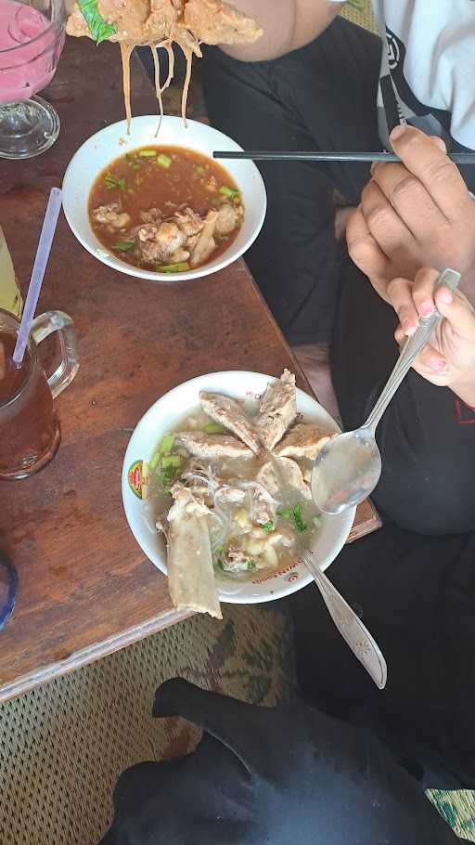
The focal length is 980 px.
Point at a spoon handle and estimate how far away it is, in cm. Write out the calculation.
Pixel: (411, 351)
Endpoints: (368, 427), (454, 271)
Size in the image = √((454 − 368)² + (427 − 271)²) = 178 px
Actual size ≈ 12.6 cm
Distance = focal length × actual size / size in the image = 980 × 12.6 / 178 = 69.4 cm
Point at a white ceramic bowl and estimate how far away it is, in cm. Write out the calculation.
Pixel: (166, 422)
Endpoints: (160, 398), (301, 586)
Size in the image = √((301 − 160)² + (586 − 398)²) = 235 px
Actual size ≈ 16.2 cm
Distance = focal length × actual size / size in the image = 980 × 16.2 / 235 = 67.6 cm
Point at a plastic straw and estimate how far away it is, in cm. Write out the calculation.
Pixel: (37, 273)
Endpoints: (17, 364), (57, 188)
Size in the image = √((57 − 17)² + (364 − 188)²) = 180 px
Actual size ≈ 11.0 cm
Distance = focal length × actual size / size in the image = 980 × 11.0 / 180 = 59.9 cm
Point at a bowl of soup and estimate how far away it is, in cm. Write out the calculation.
Pixel: (231, 487)
Endpoints: (190, 380), (274, 597)
Size in the image = √((274 − 190)² + (597 − 380)²) = 233 px
Actual size ≈ 16.5 cm
Distance = focal length × actual size / size in the image = 980 × 16.5 / 233 = 69.4 cm
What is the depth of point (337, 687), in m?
0.86
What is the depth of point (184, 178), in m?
0.83
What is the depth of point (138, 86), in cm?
85.2
